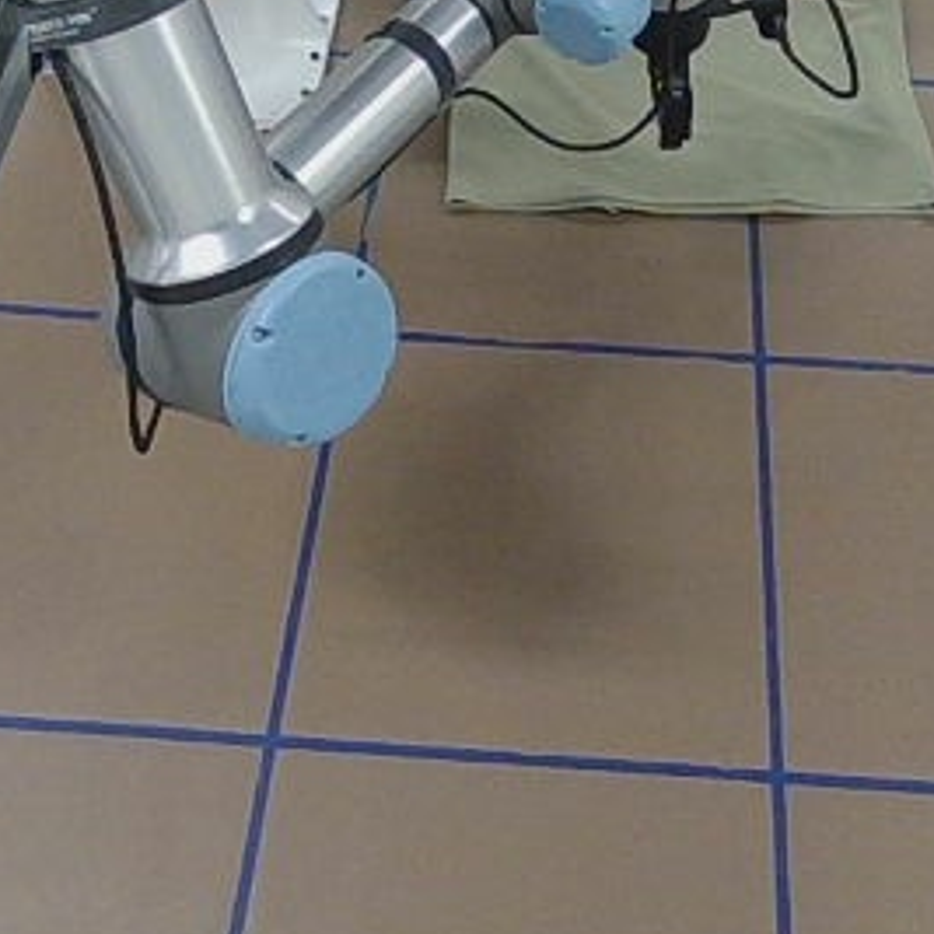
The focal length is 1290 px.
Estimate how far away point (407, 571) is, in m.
1.10
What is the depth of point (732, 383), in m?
1.22
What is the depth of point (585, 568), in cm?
111.0
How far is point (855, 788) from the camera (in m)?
1.00
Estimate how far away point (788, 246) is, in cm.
131.9
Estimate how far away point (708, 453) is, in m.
1.18
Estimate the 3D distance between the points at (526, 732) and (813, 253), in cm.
58.0
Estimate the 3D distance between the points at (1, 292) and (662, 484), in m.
0.67
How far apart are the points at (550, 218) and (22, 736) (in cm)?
69.7
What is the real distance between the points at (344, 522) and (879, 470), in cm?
48.0
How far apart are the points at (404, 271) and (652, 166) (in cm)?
29.5
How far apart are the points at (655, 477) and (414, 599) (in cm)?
24.3
